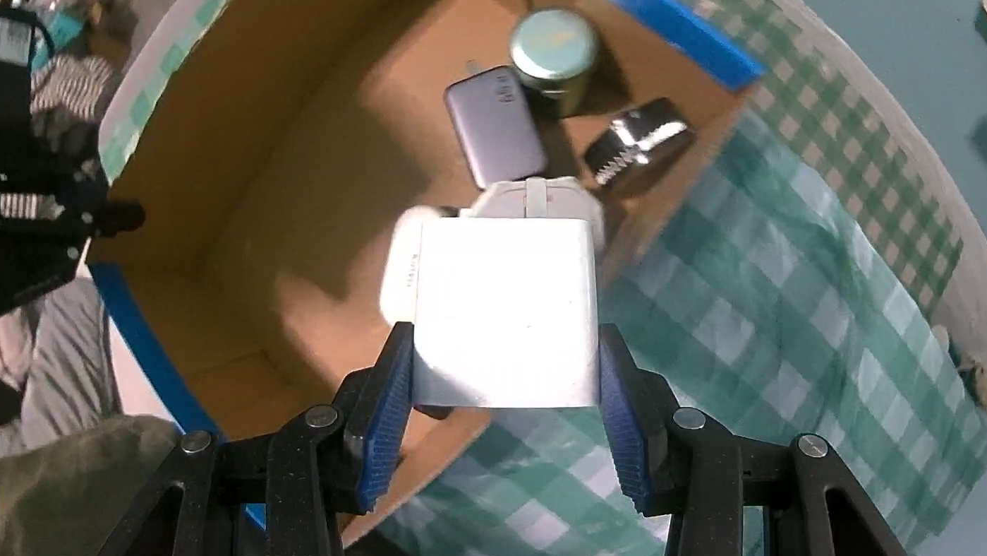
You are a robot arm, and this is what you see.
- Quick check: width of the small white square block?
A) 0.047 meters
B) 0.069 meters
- A
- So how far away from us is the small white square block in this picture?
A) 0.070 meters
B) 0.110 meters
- B
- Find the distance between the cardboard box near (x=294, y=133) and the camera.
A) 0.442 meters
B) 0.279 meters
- B
